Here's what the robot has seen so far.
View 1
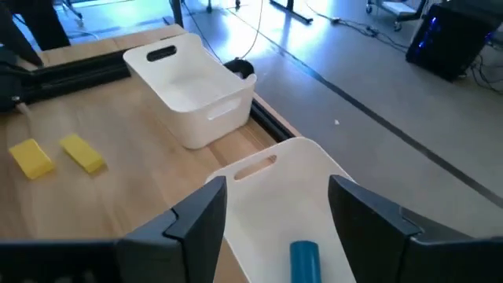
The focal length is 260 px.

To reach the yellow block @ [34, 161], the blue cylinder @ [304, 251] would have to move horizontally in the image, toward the left.
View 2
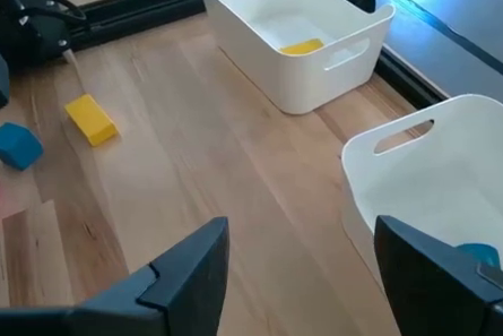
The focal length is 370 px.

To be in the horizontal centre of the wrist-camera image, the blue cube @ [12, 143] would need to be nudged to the right.
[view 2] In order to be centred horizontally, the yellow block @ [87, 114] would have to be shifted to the right.
